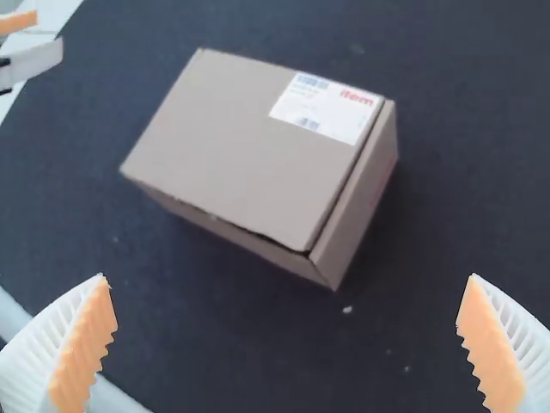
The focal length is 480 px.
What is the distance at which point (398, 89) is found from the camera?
422 mm

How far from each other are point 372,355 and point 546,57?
34.8 cm

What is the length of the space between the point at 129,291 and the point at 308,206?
0.215 meters

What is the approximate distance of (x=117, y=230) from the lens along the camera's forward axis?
44.9 cm

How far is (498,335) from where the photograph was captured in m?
0.105

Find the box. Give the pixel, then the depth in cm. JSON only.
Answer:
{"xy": [259, 164], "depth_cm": 32.1}

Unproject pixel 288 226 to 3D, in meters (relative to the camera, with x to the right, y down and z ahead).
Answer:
(0.004, 0.006, 0.300)

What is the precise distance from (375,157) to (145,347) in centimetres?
25.7

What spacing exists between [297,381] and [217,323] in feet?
0.279

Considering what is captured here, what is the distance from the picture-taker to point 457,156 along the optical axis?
15.16 inches

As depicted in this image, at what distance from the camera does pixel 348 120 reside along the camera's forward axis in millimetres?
315

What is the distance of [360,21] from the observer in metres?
0.463

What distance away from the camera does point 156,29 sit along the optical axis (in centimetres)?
54.1

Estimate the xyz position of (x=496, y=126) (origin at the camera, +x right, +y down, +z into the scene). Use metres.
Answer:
(0.196, -0.082, 0.385)

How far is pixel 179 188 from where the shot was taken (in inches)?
13.10

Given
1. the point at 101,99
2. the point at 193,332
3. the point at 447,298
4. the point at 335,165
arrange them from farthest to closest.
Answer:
the point at 101,99 → the point at 193,332 → the point at 447,298 → the point at 335,165

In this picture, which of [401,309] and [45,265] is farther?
[45,265]
